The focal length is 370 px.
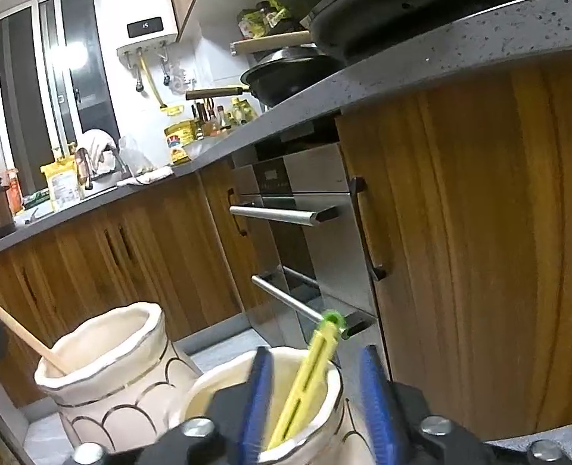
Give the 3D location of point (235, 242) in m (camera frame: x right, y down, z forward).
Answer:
(-0.192, 0.036, 1.390)

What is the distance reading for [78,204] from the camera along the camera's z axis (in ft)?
4.20

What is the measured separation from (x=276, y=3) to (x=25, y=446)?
2.17 m

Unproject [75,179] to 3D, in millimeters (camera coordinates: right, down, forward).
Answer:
(-1106, -303, 1695)

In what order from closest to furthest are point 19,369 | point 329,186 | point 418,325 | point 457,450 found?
1. point 457,450
2. point 418,325
3. point 329,186
4. point 19,369

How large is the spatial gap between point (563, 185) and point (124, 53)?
2.11 m

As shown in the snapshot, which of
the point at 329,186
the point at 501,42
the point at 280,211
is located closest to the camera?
the point at 501,42

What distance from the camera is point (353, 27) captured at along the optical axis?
34.2cm

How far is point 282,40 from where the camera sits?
68.0 cm

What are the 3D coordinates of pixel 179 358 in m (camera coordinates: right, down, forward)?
(-0.058, 0.065, 0.181)

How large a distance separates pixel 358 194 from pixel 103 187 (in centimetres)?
153.5

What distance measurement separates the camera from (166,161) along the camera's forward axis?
184.5cm

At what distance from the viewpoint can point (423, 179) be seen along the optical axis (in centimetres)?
38.5

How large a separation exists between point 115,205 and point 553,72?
4.742 feet

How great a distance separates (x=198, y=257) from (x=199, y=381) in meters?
1.39

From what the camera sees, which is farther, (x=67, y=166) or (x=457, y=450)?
(x=67, y=166)

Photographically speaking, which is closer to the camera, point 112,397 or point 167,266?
point 112,397

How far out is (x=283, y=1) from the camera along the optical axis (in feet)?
4.08

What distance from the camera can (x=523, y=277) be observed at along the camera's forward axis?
0.963 feet

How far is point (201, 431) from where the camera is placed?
0.07 m

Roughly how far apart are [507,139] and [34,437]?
1.84 meters

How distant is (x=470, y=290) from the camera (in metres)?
0.37

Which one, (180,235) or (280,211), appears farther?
(180,235)
